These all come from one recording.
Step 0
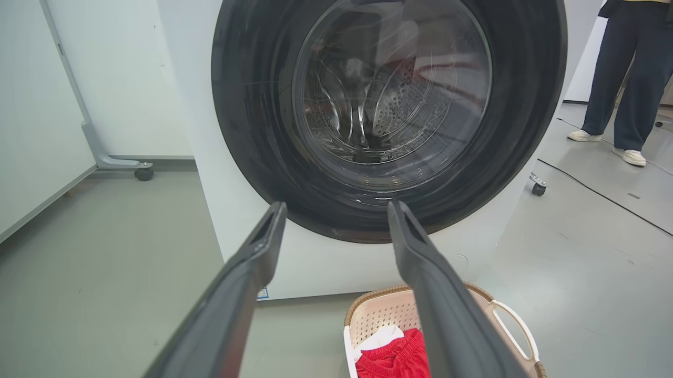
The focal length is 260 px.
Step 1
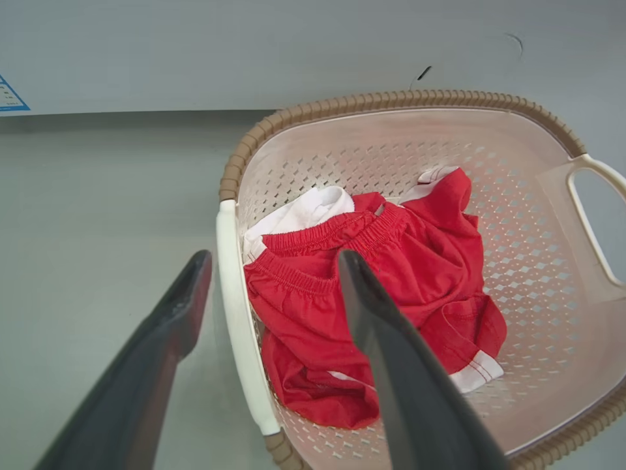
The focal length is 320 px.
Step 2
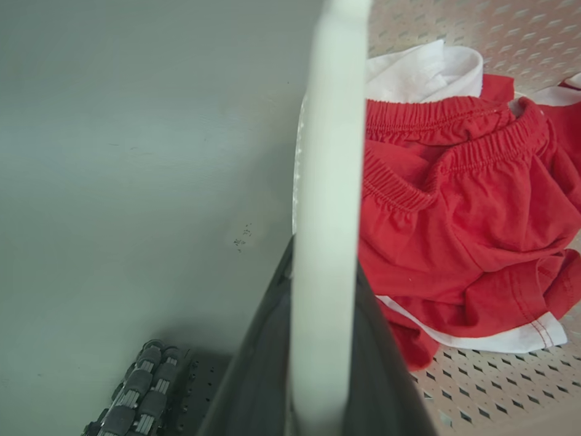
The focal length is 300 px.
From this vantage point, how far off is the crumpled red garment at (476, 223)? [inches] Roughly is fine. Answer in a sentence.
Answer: In camera coordinates, the crumpled red garment at (476, 223) has a depth of 6 inches.
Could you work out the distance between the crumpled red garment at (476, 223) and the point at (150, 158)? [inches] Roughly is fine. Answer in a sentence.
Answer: Measured point to point, the crumpled red garment at (476, 223) and the point at (150, 158) are 13 inches apart.
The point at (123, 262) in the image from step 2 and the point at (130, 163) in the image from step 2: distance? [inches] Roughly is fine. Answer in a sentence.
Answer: A straight line from the point at (123, 262) in the image from step 2 to the point at (130, 163) in the image from step 2 would be 5 inches long.
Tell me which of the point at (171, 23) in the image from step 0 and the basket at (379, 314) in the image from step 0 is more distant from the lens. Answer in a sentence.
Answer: Looking at the point at (171, 23) in the image from step 0 and the basket at (379, 314) in the image from step 0, the one further back is the basket at (379, 314) in the image from step 0.
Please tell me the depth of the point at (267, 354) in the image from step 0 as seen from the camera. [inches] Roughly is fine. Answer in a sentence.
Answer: The point at (267, 354) in the image from step 0 lies at roughly 20 inches from the camera.
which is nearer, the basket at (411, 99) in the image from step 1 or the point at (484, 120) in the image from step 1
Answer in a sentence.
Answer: Of the basket at (411, 99) in the image from step 1 and the point at (484, 120) in the image from step 1, the one in front from the camera's view is the basket at (411, 99) in the image from step 1.
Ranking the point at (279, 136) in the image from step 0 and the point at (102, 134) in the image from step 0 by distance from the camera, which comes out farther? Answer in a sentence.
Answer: Between the point at (279, 136) in the image from step 0 and the point at (102, 134) in the image from step 0, the one lying at greater depth is the point at (102, 134) in the image from step 0.
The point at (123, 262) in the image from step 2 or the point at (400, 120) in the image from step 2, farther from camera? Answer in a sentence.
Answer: Of the point at (123, 262) in the image from step 2 and the point at (400, 120) in the image from step 2, the one farther from the camera is the point at (123, 262) in the image from step 2.
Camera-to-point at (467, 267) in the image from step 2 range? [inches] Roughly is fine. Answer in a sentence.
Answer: The point at (467, 267) in the image from step 2 is at a depth of 6 inches.
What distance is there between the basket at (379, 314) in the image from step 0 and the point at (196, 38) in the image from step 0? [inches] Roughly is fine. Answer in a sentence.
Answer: The direct distance between the basket at (379, 314) in the image from step 0 and the point at (196, 38) in the image from step 0 works out to 21 inches.
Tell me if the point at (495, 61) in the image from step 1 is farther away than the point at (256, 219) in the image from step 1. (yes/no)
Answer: yes
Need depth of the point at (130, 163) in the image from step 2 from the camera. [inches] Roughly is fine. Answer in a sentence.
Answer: The camera is separated from the point at (130, 163) in the image from step 2 by 14 inches.
